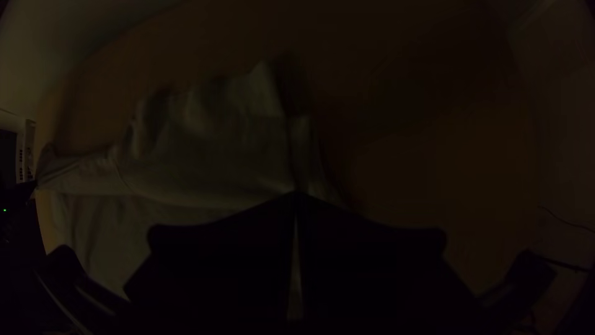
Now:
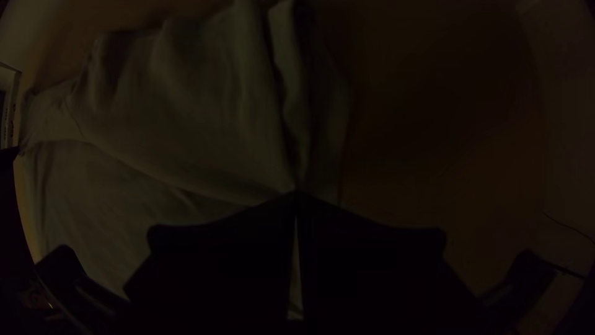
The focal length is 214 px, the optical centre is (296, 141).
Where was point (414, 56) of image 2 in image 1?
[408, 169]
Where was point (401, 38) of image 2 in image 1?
[398, 155]
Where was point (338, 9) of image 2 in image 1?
[344, 137]
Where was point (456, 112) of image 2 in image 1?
[441, 207]
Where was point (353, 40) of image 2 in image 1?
[357, 168]
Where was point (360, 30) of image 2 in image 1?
[362, 156]
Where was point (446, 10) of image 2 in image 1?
[443, 103]
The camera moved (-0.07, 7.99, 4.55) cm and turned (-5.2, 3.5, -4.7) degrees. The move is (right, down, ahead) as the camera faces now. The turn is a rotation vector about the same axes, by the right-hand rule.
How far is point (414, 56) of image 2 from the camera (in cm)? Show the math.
Same point in image 1: (408, 169)
Lens distortion: too large to triangulate
Estimated depth: about 13.0 cm
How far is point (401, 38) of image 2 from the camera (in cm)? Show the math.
Same point in image 1: (398, 155)
Lens distortion: too large to triangulate
Estimated depth: about 13.1 cm
